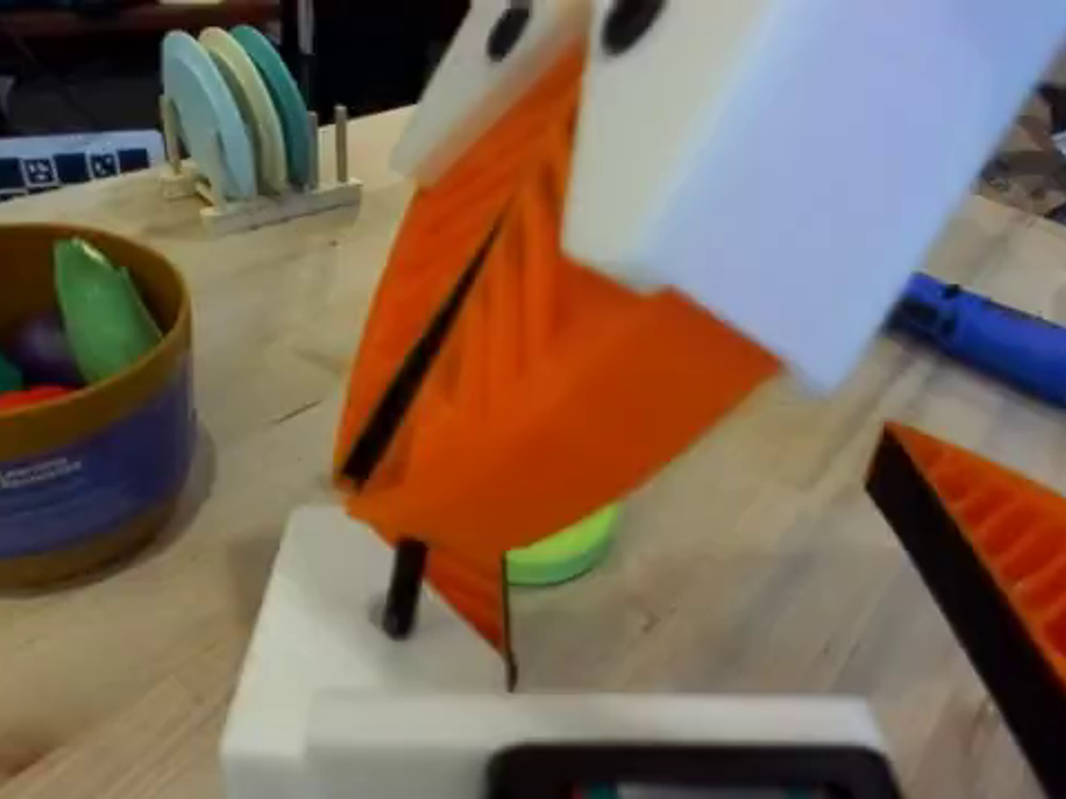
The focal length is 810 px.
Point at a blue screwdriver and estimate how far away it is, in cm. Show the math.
Location: (1027, 351)
Endpoints: (1019, 389), (1047, 319)
Size in pixels = sqrt((1047 - 1019)^2 + (389 - 319)^2) = 75 px
Physical size ≈ 4.8 cm
Distance = focal length * physical size / size in pixels = 810 * 4.8 / 75 = 51.8 cm
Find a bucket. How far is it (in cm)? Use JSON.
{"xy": [14, 498], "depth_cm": 28.5}
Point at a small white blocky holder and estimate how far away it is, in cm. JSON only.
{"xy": [232, 214], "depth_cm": 57.9}
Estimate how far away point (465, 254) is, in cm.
14.1
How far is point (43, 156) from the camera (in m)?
1.404
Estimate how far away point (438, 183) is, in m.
0.160
